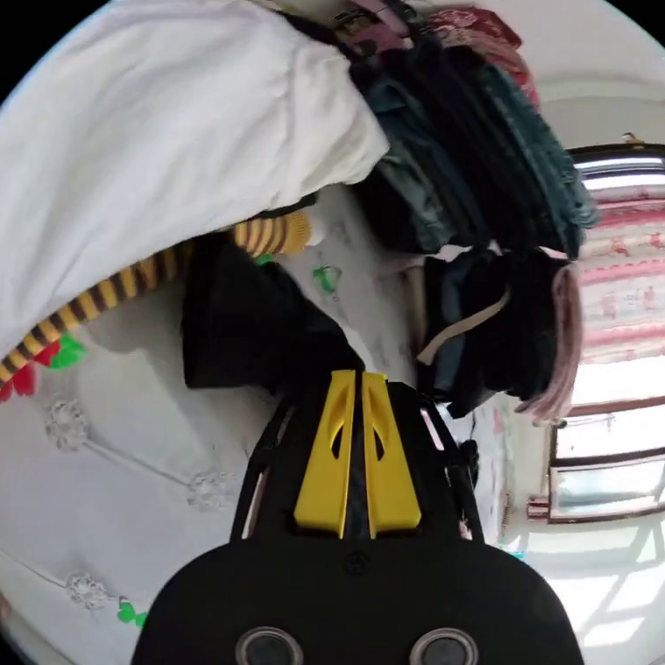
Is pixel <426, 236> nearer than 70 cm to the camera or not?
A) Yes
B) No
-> A) Yes
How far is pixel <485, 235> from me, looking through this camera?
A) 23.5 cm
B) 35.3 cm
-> B) 35.3 cm
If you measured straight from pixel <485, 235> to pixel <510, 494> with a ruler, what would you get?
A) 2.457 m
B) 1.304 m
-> A) 2.457 m
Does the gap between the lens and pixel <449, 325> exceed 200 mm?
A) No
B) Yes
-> B) Yes
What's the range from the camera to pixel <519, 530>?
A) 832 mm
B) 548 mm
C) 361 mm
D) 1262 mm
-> D) 1262 mm
